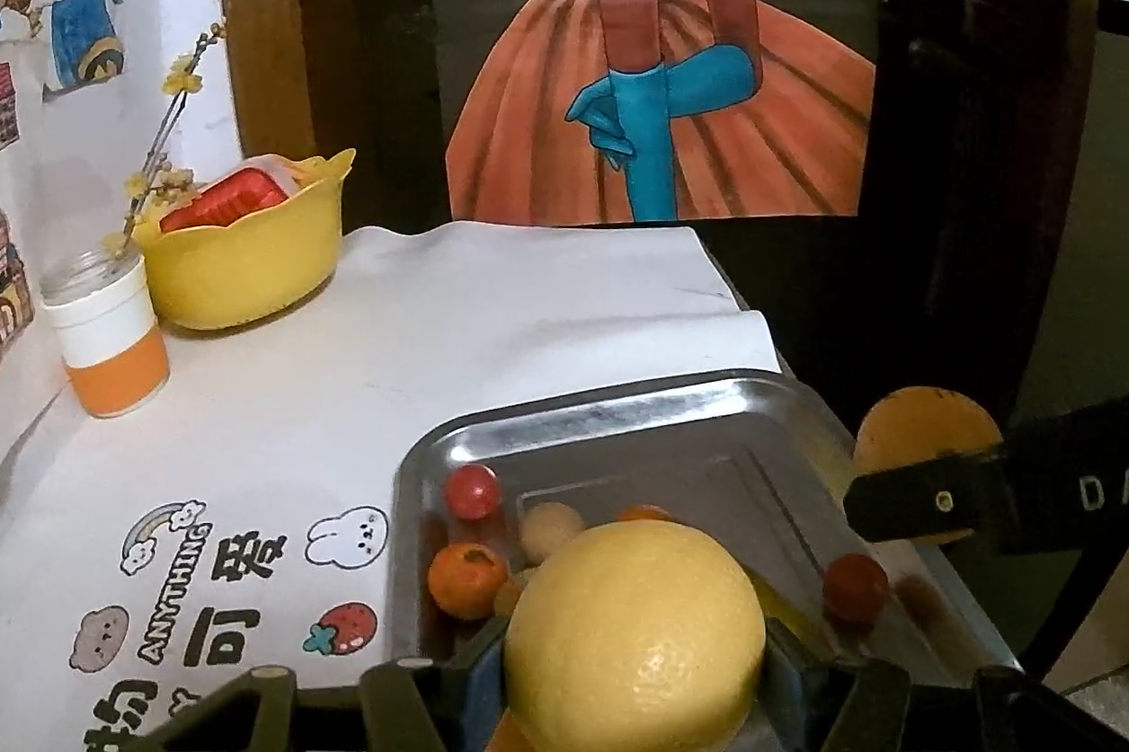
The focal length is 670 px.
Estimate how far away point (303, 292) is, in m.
0.462
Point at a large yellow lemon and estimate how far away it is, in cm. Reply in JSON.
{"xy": [635, 661], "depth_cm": 11.4}
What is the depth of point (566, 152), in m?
0.792
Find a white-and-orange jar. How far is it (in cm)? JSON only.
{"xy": [107, 338], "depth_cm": 33.0}
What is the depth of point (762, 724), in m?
0.204
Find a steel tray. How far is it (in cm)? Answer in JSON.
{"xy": [610, 410], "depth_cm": 33.2}
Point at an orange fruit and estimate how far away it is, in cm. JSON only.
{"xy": [925, 419], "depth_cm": 17.3}
